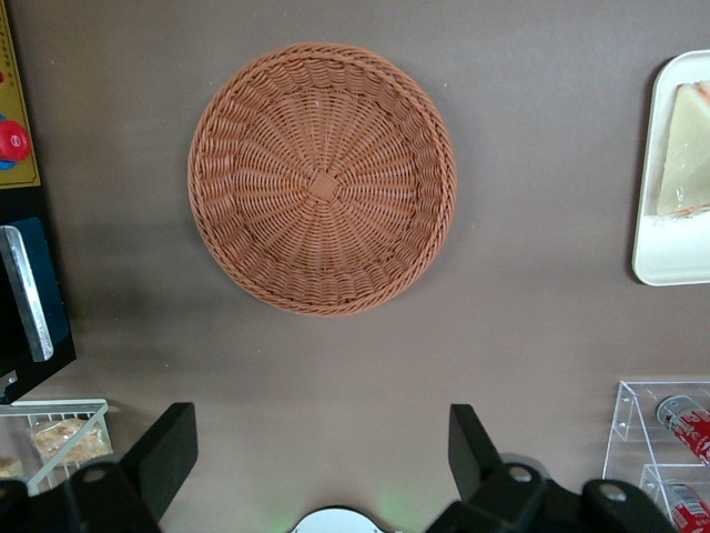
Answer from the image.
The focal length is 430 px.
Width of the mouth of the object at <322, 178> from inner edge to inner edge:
27.5 cm
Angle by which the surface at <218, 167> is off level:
59°
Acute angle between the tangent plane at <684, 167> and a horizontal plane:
8°
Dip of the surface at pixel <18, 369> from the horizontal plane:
85°
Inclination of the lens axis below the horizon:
73°
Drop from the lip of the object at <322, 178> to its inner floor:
4.4 cm
